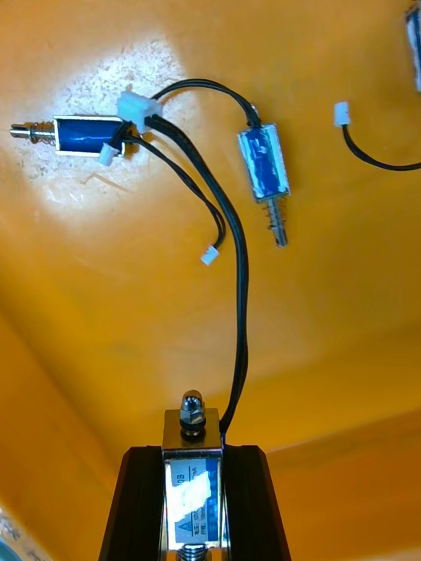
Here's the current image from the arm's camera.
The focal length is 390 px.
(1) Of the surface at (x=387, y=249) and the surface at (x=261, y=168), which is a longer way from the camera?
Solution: The surface at (x=387, y=249)
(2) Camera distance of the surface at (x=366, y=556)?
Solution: 6.9 inches
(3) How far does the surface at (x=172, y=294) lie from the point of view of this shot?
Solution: 7.9 inches
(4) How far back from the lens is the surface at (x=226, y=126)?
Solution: 6.6 inches
